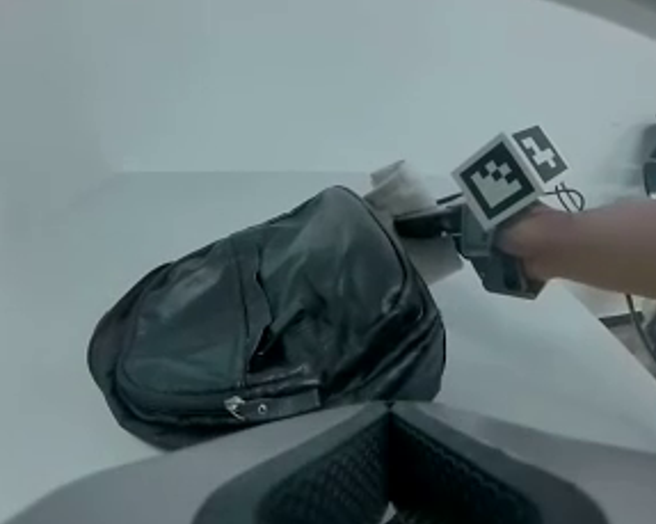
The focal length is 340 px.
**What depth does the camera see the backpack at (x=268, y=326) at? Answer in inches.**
11.3 inches

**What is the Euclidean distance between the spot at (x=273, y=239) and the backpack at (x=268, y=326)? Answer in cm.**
13.5 centimeters

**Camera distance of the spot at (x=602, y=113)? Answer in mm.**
891 millimeters

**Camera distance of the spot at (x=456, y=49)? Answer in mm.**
822 millimeters

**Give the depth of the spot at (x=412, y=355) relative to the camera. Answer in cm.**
22.9 centimeters

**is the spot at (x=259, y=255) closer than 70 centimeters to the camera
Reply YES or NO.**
YES

